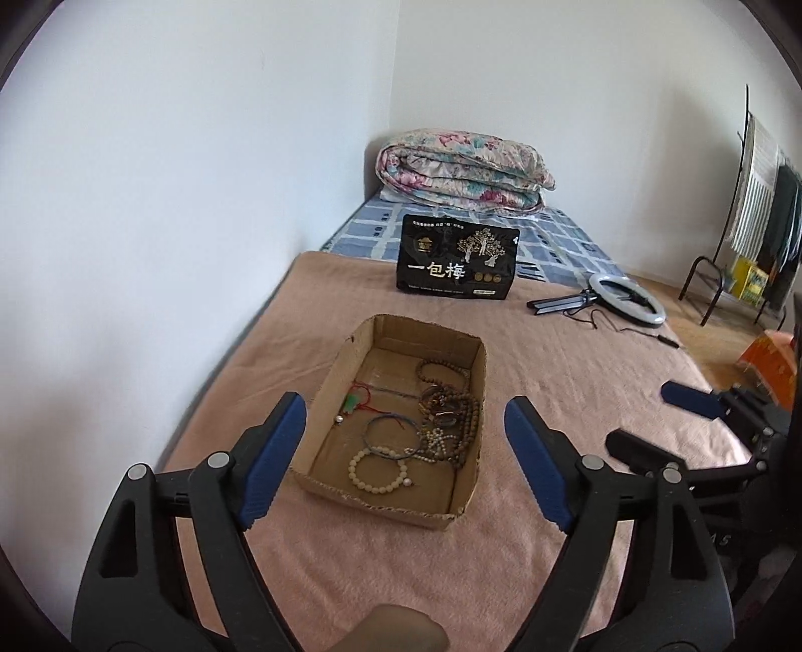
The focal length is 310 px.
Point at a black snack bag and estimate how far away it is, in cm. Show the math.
Position in the image: (446, 257)
Opposite edges: (452, 296), (462, 221)
Span in the image = sqrt((462 - 452)^2 + (296 - 221)^2) = 76 px
Physical span: about 14.8 cm
Depth = focal length * physical span / span in the image = 310 * 14.8 / 76 = 60.4 cm
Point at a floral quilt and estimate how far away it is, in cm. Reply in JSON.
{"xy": [466, 170], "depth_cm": 110.4}
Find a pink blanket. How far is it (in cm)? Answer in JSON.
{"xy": [330, 562], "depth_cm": 21.6}
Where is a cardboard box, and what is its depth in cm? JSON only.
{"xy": [385, 349], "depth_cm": 45.6}
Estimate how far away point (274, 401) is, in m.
0.361
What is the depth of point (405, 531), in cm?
25.0
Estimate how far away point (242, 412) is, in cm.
34.0
